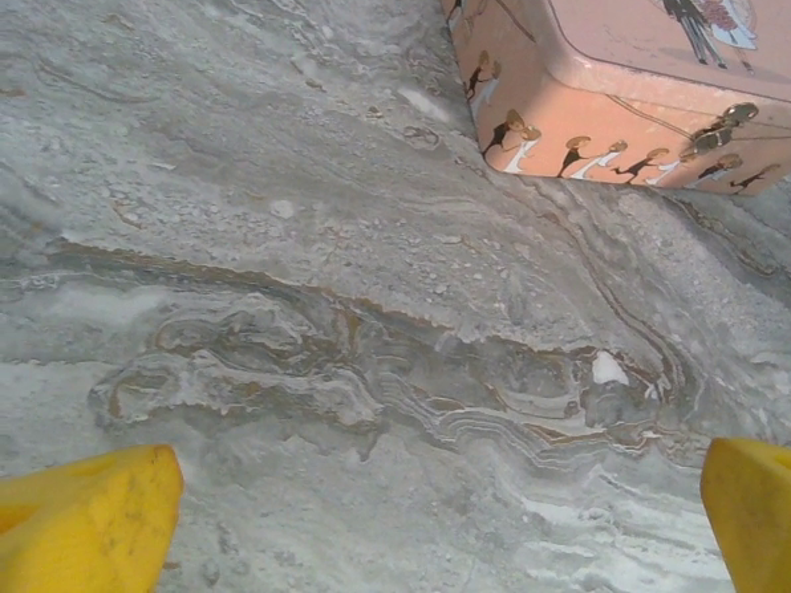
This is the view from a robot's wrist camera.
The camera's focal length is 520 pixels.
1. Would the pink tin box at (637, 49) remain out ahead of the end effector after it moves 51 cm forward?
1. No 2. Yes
1
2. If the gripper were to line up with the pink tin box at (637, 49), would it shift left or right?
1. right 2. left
1
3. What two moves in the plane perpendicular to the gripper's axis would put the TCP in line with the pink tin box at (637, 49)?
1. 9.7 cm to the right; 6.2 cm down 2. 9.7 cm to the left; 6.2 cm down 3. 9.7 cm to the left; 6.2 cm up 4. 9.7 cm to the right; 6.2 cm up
4
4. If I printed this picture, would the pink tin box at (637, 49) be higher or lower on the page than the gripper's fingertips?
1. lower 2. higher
2
